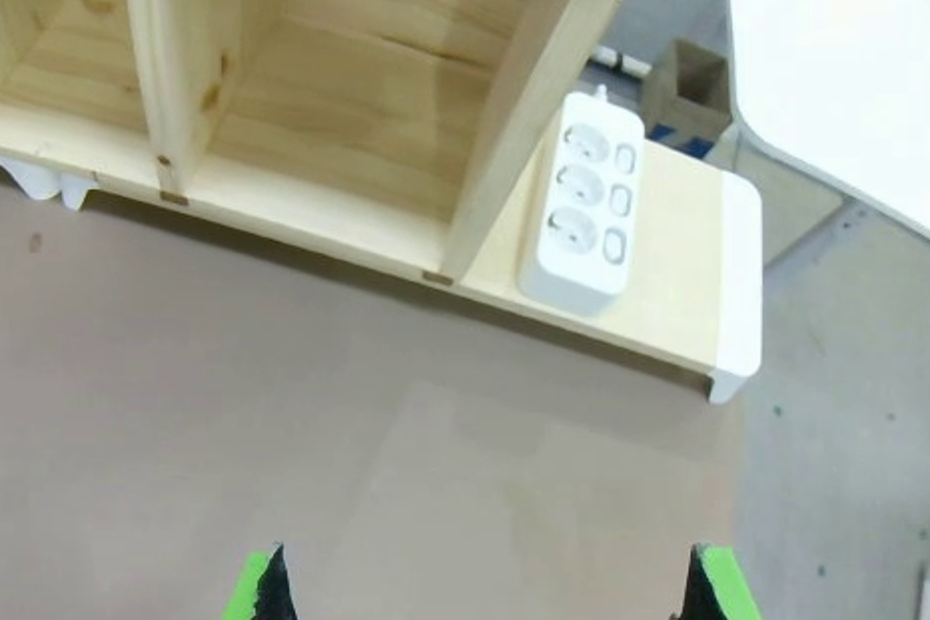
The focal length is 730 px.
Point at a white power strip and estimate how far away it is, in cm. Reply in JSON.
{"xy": [577, 260], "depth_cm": 48.7}
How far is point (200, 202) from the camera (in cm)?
45.2
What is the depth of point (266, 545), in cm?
45.6
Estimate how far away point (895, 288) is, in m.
2.045
